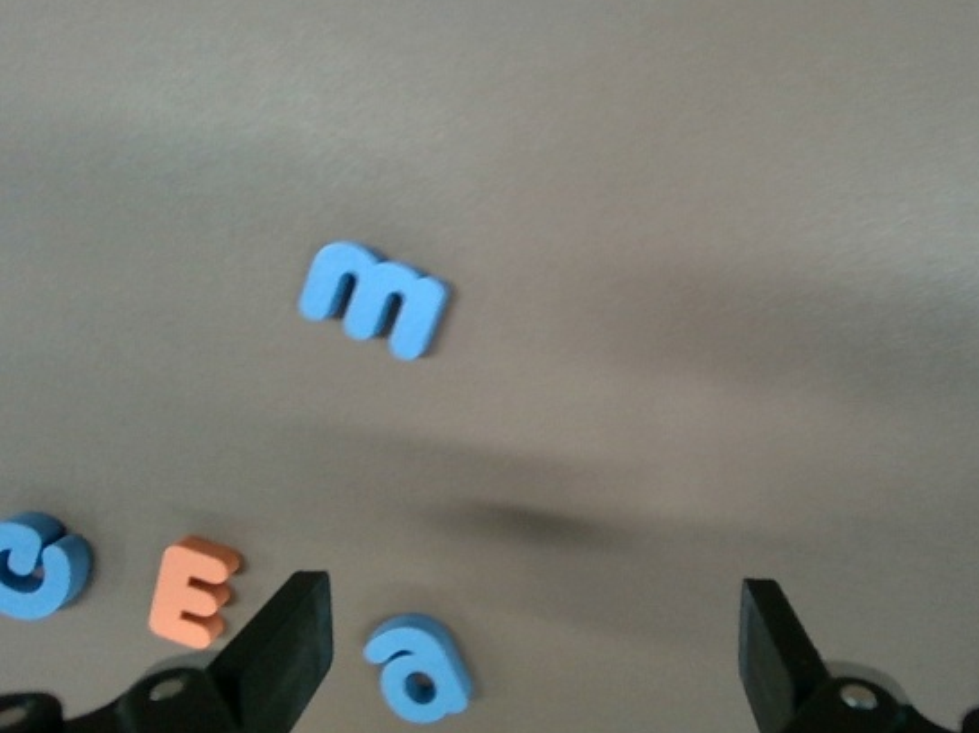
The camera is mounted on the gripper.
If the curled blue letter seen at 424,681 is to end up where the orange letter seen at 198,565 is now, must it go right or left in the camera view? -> Left
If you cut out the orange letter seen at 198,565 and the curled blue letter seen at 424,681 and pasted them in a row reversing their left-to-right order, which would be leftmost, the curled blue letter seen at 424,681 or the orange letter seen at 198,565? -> The curled blue letter
